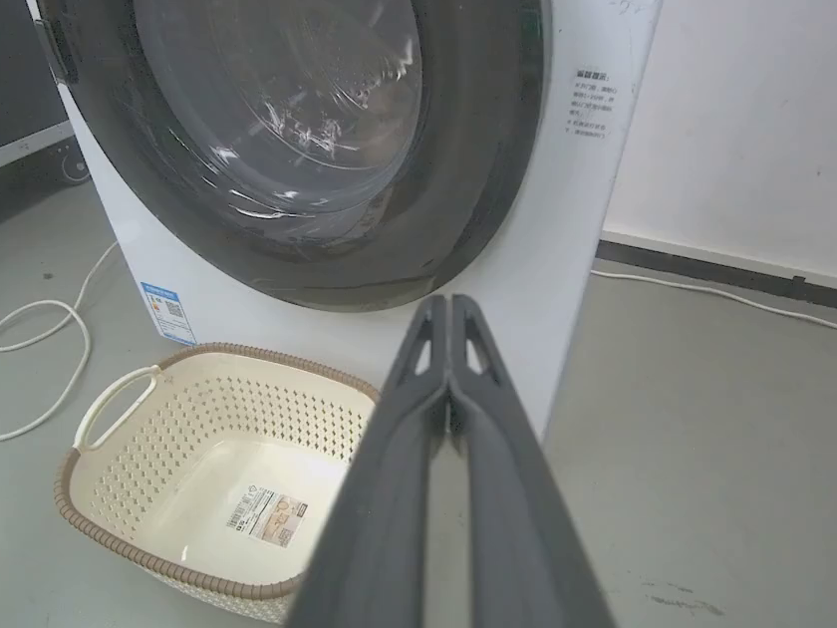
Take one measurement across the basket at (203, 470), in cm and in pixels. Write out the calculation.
Physical span ≈ 25.2 cm
Endpoints: (157, 578), (255, 349)
Span in the image = sqrt((255 - 157)^2 + (578 - 349)^2) = 249 px
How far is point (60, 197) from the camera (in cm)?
119.9
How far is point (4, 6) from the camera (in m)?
0.95
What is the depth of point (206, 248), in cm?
53.6
